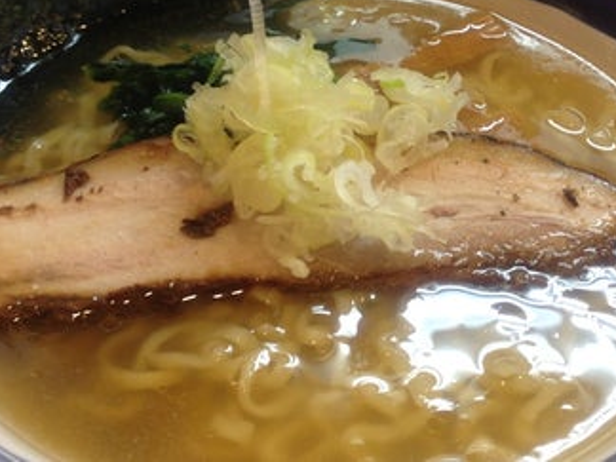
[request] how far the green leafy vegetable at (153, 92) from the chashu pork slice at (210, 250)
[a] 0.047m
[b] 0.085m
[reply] a
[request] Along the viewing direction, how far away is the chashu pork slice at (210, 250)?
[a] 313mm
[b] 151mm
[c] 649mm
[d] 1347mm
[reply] a
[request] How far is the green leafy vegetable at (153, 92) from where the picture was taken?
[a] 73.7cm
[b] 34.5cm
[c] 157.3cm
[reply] b
